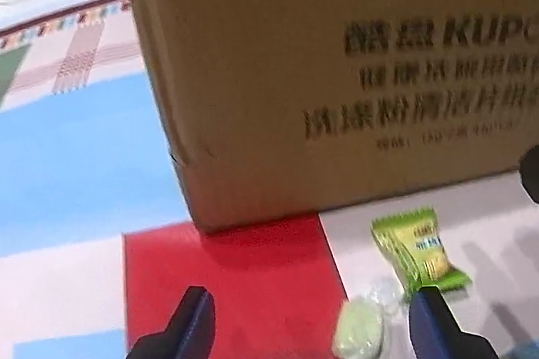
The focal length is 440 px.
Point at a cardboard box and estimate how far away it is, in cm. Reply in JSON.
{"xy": [353, 25], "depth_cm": 13.9}
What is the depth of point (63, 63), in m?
0.328
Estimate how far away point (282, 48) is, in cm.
14.0
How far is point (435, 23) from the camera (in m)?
0.145
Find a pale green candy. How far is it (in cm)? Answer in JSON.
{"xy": [358, 337], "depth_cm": 15.9}
